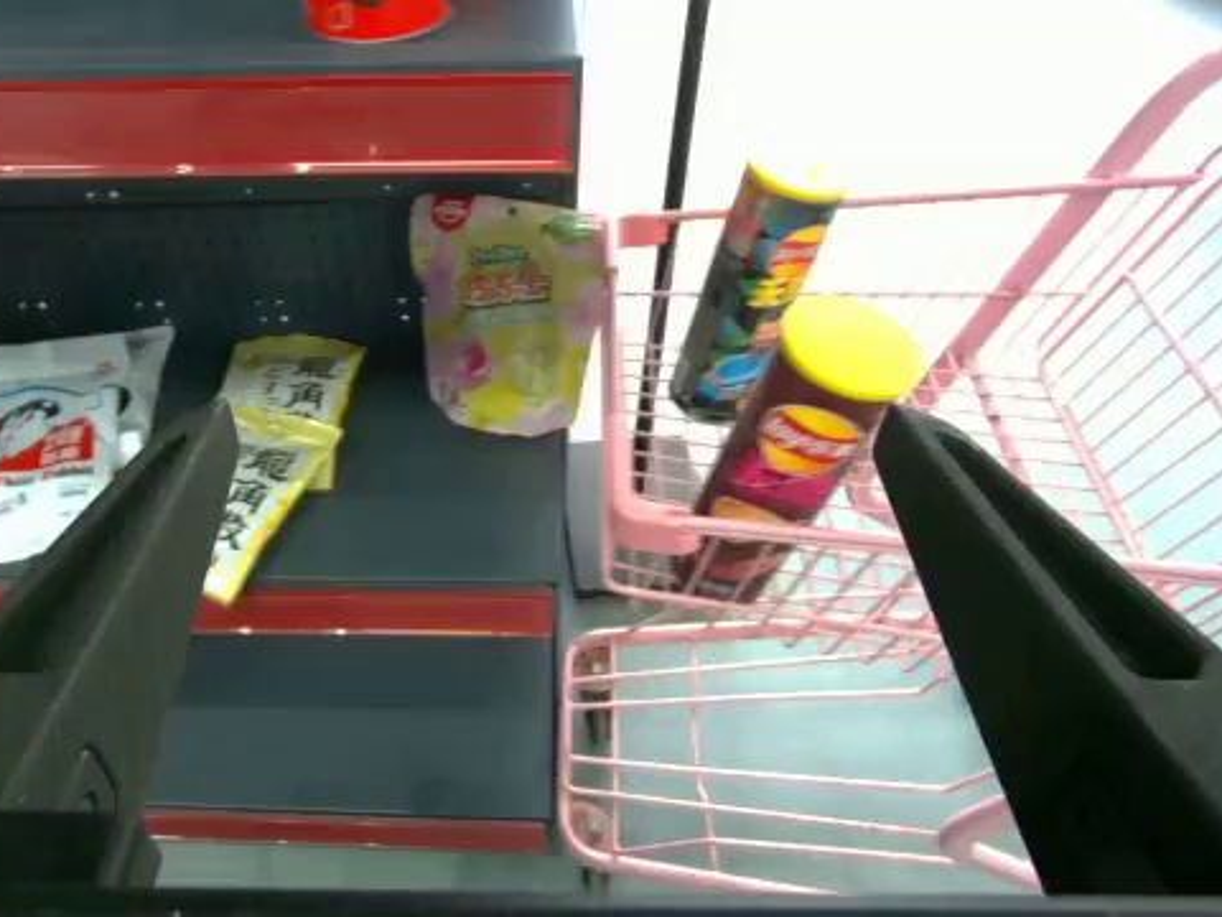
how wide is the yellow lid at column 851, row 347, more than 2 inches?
Yes

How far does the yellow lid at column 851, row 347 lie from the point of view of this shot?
Around 15.8 inches

